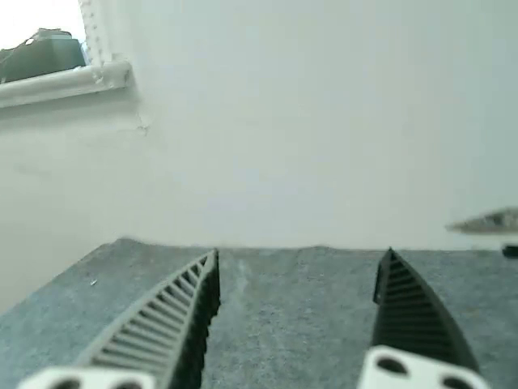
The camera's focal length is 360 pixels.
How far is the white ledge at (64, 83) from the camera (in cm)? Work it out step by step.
True size ≈ 3.3 cm
Edge pixels: (62, 71), (67, 96)
Size in the image = √((67 - 62)² + (96 - 71)²) = 25 px
Distance = focal length × true size / size in the image = 360 × 3.3 / 25 = 47.5 cm
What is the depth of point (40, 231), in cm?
65.3
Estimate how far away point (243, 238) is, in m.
0.534
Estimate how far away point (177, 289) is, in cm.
10.1
